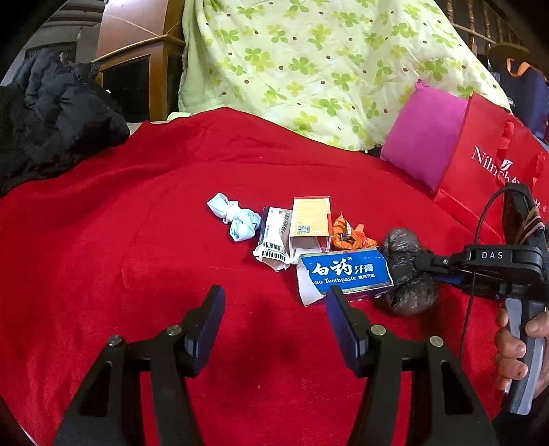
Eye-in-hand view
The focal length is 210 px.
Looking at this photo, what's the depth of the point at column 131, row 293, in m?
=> Approx. 0.180 m.
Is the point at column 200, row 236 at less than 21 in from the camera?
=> Yes.
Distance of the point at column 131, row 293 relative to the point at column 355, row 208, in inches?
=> Approx. 13.9 in.
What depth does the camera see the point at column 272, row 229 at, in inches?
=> Approx. 9.4 in.
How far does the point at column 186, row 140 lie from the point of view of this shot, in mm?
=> Approx. 453 mm.
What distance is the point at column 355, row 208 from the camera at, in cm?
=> Approx. 34.6 cm.
